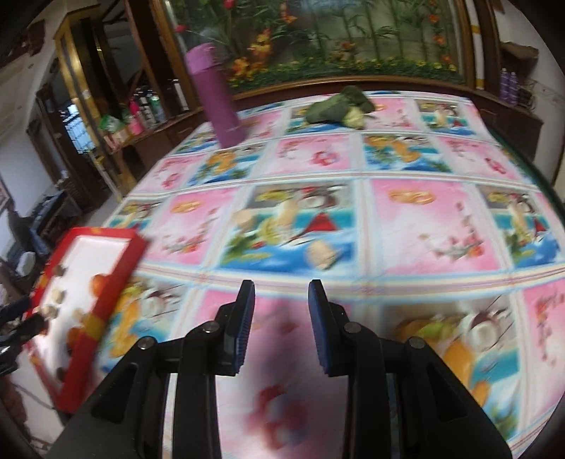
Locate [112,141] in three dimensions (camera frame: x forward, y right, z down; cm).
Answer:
(139.5, -149.5, -81.8)

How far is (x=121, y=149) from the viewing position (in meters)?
1.410

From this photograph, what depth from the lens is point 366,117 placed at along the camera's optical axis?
375mm

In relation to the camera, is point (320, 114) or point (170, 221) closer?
point (170, 221)

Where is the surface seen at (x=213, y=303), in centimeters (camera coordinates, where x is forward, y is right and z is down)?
(17.1, -5.6, 6.0)

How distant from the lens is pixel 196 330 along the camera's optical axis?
0.238 feet

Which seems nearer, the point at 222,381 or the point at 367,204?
the point at 222,381

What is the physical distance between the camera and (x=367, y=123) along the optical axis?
1.166ft

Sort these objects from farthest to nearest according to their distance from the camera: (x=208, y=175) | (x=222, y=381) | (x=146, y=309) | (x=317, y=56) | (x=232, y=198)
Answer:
(x=317, y=56)
(x=208, y=175)
(x=232, y=198)
(x=146, y=309)
(x=222, y=381)

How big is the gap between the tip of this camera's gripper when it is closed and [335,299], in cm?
4.6

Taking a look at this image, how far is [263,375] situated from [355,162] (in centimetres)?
26.0

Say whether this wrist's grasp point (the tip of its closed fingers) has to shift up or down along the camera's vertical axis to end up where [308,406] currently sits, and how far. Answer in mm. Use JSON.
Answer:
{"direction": "down", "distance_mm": 69}

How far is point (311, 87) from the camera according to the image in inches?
38.71

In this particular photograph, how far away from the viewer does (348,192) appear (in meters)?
0.227

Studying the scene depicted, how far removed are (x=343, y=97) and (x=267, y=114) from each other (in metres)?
0.205

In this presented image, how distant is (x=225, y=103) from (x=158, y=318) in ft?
1.228

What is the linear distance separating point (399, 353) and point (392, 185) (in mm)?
203

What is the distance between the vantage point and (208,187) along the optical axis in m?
0.311

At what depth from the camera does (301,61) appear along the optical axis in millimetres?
963

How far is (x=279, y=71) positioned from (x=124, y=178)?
5.679ft

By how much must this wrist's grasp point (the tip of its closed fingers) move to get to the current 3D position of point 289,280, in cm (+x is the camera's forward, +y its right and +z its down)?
(4.2, 0.6, 0.2)

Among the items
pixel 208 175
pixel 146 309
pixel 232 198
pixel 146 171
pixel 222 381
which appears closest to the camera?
pixel 222 381

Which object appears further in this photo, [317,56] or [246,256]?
[317,56]

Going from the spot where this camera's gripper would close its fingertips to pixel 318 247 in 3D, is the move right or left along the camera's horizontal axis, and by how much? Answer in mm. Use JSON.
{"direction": "right", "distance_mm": 32}

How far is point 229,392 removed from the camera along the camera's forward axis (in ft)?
0.380

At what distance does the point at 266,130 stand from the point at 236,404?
465mm

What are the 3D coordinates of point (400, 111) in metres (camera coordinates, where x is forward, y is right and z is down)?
(0.353, 0.252, -0.254)
